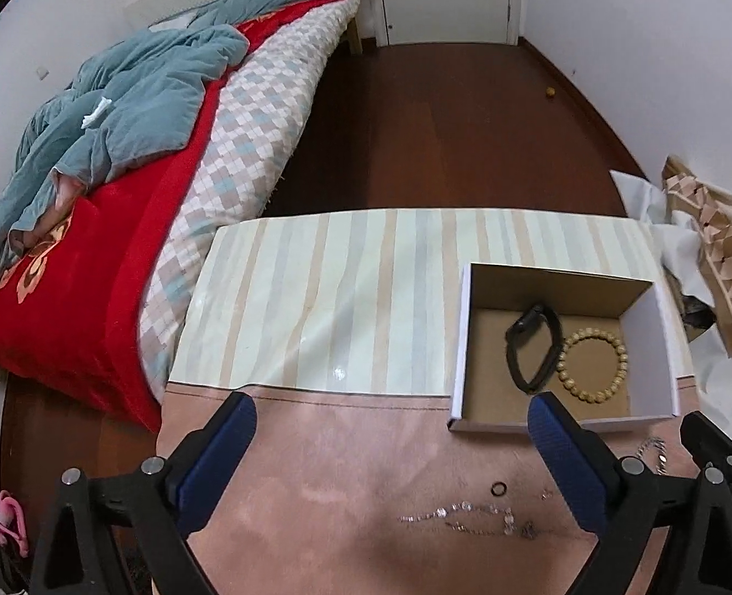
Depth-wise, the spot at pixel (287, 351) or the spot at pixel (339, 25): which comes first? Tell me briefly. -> the spot at pixel (287, 351)
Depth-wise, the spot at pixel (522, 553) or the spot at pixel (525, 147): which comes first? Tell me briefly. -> the spot at pixel (522, 553)
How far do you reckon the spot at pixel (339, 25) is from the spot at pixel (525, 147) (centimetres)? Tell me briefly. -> Looks like 84.2 centimetres.
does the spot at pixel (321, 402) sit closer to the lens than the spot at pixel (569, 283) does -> No
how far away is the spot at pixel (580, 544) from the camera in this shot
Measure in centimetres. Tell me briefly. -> 18.2 centimetres.
